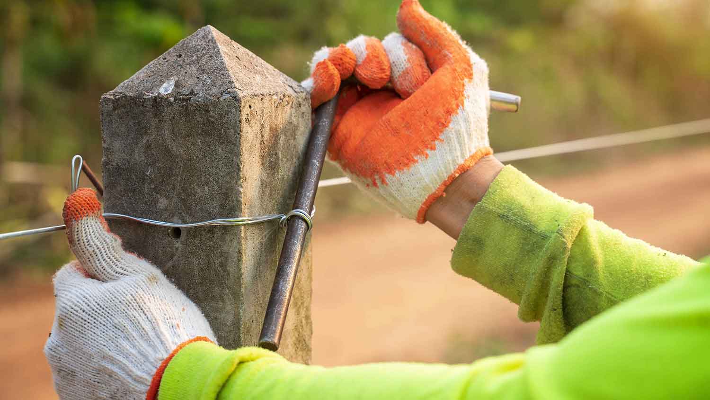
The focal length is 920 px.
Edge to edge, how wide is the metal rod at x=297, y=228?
From the image, the width of the metal rod at x=297, y=228 is estimated at 14 mm.
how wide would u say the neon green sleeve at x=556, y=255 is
The physical width of the neon green sleeve at x=556, y=255 comes out to 104 mm.
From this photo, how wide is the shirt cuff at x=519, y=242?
The real-world width of the shirt cuff at x=519, y=242 is close to 104 mm.
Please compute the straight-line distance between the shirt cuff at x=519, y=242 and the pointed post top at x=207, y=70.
A straight line from the shirt cuff at x=519, y=242 to the pointed post top at x=207, y=70 would be 256 mm long.
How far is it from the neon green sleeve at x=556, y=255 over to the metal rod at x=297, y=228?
The real-world distance between the neon green sleeve at x=556, y=255 and the metal rod at x=297, y=228 is approximately 185 mm.
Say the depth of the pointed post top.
The estimated depth of the pointed post top from the camera is 614 mm.
